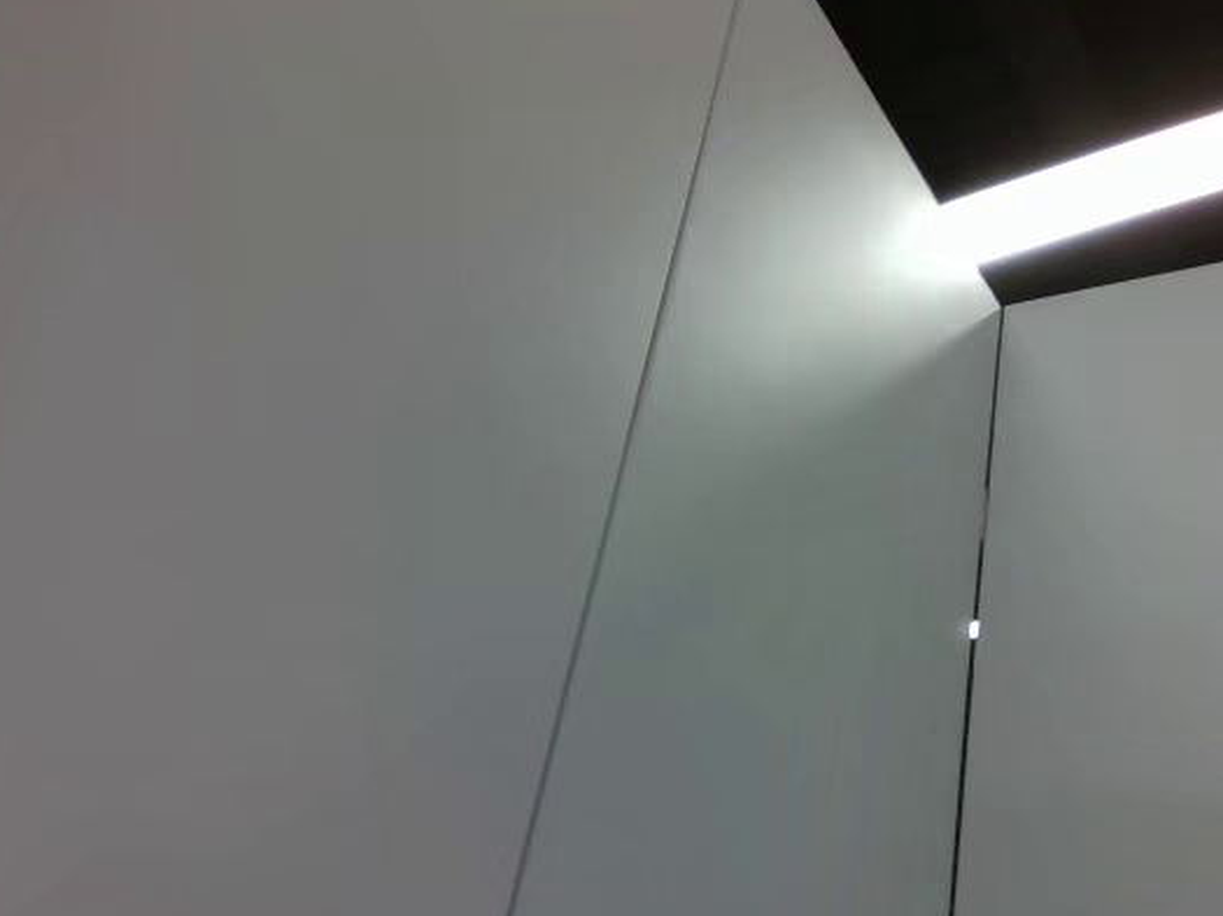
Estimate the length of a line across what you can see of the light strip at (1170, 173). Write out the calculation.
Physical span ≈ 14.9 cm
Opposite edges: (1157, 133), (1180, 204)
Apparent span = √((1180 − 1157)² + (204 − 133)²) = 75 px
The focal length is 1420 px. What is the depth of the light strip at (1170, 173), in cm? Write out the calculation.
Depth = focal length × physical span ÷ apparent span = 1420 × 14.9 ÷ 75 = 282.1 cm
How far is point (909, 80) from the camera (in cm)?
274.4
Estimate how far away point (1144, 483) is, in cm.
98.3
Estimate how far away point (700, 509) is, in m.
0.707
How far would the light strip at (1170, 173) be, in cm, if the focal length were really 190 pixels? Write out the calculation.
Depth = focal length × physical span ÷ apparent span = 190 × 14.9 ÷ 75 = 37.7 cm
